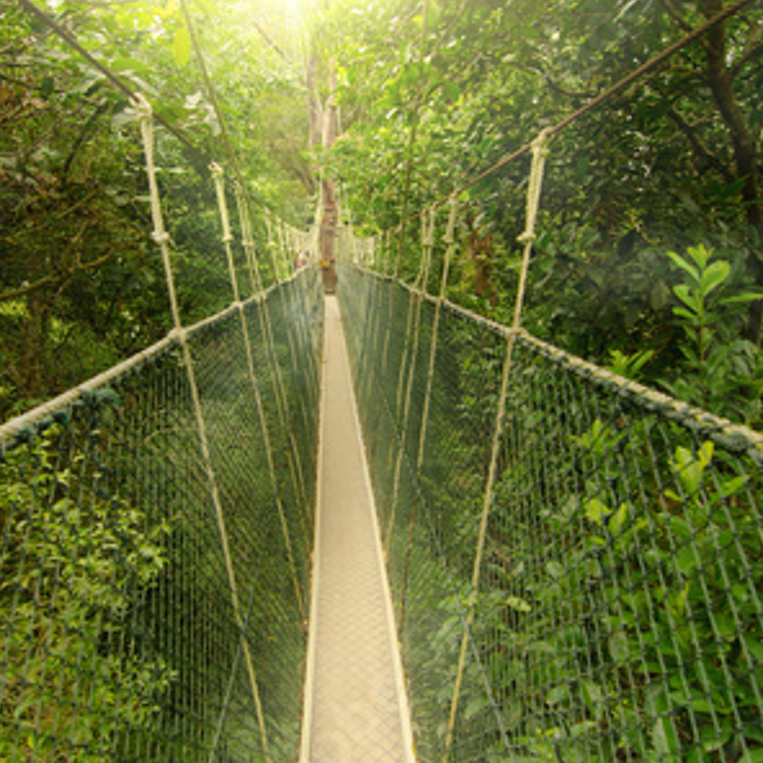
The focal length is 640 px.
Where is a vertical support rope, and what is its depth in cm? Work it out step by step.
Location: (251, 364)
Edges: (215, 163), (302, 612)
Size in pixels = sqrt((302 - 215)^2 + (612 - 163)^2) = 457 px
Real size: about 170.0 cm
Depth = focal length * real size / size in pixels = 640 * 170.0 / 457 = 238.1 cm
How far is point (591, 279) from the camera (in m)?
1.884
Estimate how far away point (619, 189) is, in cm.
193.8
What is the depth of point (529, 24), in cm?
208.2
